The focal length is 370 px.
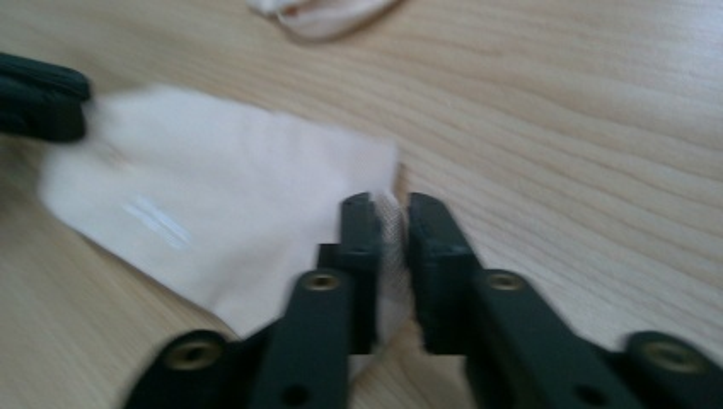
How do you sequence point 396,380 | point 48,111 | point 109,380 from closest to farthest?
point 396,380 → point 109,380 → point 48,111

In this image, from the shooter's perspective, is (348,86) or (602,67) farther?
(348,86)

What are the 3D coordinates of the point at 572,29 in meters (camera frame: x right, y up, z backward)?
(0.091, 0.075, -0.159)

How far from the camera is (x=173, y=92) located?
19.6 centimetres

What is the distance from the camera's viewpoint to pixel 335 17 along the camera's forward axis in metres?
0.191

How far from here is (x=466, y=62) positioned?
16.6 cm

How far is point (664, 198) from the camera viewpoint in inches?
4.70

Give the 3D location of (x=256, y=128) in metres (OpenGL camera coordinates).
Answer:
(-0.049, 0.035, -0.173)

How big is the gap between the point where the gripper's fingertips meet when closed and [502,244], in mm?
42

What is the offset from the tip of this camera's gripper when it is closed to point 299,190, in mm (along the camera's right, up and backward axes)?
(-33, 12, -32)

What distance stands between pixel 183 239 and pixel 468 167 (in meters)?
0.114

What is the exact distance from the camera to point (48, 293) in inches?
6.57

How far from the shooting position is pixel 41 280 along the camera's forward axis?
171mm

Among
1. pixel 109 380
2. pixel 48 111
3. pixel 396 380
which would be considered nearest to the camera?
pixel 396 380

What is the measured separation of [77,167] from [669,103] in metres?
0.248

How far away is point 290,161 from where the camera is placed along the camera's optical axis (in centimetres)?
15.9

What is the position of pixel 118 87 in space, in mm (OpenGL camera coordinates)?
(-149, 72, -227)

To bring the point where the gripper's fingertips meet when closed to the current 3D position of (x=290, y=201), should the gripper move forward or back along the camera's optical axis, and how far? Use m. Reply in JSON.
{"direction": "forward", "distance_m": 0.028}

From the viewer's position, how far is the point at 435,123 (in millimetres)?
155

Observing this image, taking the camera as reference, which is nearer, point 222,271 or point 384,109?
point 222,271

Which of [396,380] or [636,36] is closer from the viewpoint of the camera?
[396,380]

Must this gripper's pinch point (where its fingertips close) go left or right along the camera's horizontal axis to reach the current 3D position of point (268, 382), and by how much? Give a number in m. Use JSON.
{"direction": "left", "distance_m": 0.021}

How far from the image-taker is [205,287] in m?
0.128

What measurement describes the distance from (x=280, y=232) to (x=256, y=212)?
0.055 ft

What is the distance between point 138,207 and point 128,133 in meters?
0.043

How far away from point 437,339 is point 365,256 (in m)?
0.023
